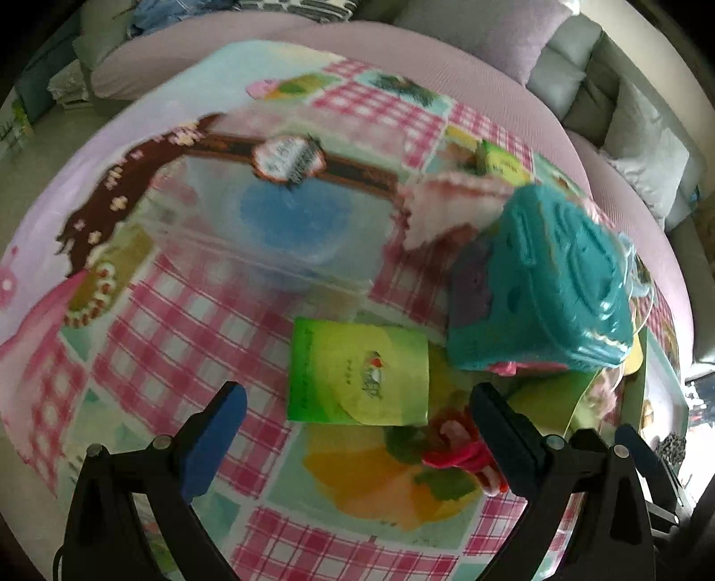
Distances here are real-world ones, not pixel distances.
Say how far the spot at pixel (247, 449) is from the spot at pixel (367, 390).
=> 67 millimeters.
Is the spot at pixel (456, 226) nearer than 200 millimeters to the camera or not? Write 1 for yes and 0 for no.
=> 1
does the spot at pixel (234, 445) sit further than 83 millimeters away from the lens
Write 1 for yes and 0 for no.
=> 1
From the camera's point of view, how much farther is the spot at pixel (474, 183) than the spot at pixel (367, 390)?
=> 41 millimeters.
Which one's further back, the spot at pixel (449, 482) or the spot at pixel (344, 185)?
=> The spot at pixel (449, 482).
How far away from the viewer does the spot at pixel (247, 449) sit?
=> 113 millimeters.
